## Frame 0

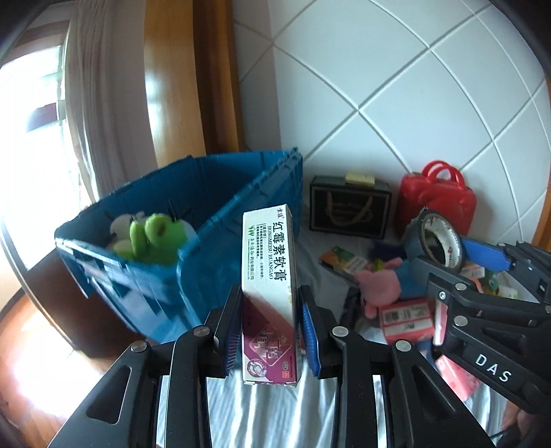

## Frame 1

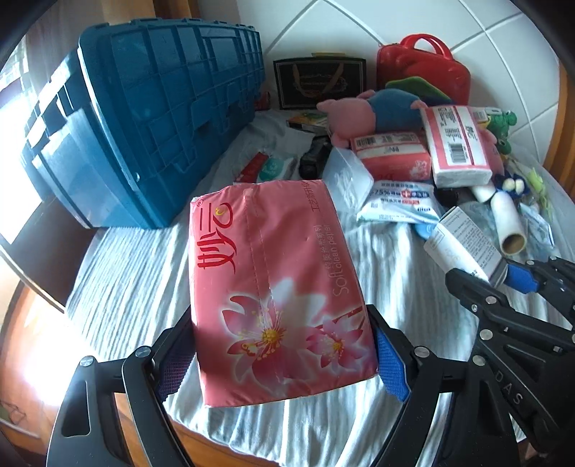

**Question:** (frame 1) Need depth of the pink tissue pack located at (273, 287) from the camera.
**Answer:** 9.9 centimetres from the camera.

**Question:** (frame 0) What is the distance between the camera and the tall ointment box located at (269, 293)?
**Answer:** Depth: 10.7 centimetres.

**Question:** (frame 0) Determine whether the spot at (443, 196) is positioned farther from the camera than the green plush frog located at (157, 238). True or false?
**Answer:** true

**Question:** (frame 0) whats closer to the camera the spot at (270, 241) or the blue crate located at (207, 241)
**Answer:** The spot at (270, 241).

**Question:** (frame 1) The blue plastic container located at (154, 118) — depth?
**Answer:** I'd say 19.2 centimetres.

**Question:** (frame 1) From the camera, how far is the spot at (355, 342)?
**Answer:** It's about 9.0 centimetres away.

